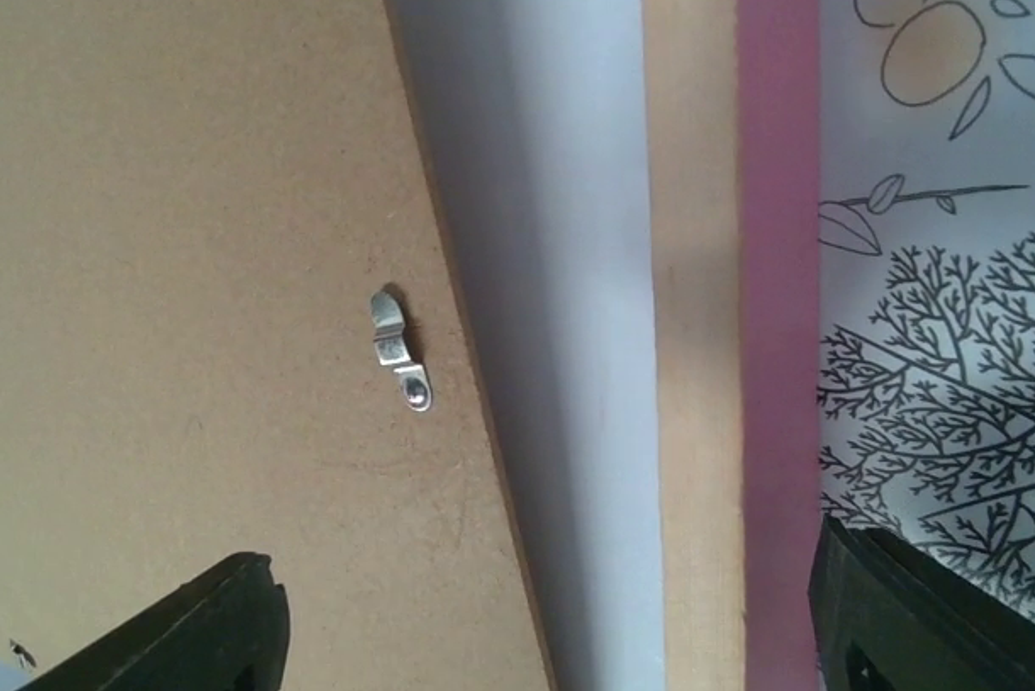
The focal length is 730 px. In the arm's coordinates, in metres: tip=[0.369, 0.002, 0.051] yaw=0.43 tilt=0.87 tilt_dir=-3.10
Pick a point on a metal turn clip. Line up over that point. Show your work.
Metal turn clip: at (392, 348)
Going straight down, the gripper lands at: (739, 507)
Offset right in the picture: about -0.057 m
Offset up in the picture: about 0.024 m
Picture right, in the arm's axes = (cos(yaw), sin(yaw)) = (cos(0.43), sin(0.43)) = (0.909, 0.417)
Picture up, in the arm's axes = (-sin(yaw), cos(yaw)) = (-0.417, 0.909)
Move = offset right * picture right + offset up * picture up = -0.057 * (0.909, 0.417) + 0.024 * (-0.417, 0.909) = (-0.062, -0.002) m
Target = tip + move = (0.369, 0.002) + (-0.062, -0.002) = (0.307, 0.000) m
Distance to move = sqrt((-0.062)^2 + (-0.002)^2) = 0.062 m
Already lined up (within 0.02 m)? 0.062 >= 0.02, so no
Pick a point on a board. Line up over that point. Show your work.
Board: at (123, 196)
Going straight down, the gripper lands at: (739, 507)
Offset right in the picture: about -0.146 m
Offset up in the picture: about 0.057 m
Picture right, in the arm's axes = (cos(yaw), sin(yaw)) = (cos(0.43), sin(0.43)) = (0.909, 0.417)
Picture up, in the arm's axes = (-sin(yaw), cos(yaw)) = (-0.417, 0.909)
Move = offset right * picture right + offset up * picture up = -0.146 * (0.909, 0.417) + 0.057 * (-0.417, 0.909) = (-0.156, -0.009) m
Target = tip + move = (0.369, 0.002) + (-0.156, -0.009) = (0.213, -0.007) m
Distance to move = sqrt((-0.156)^2 + (-0.009)^2) = 0.156 m
Already lined up (within 0.02 m)? 0.156 >= 0.02, so no
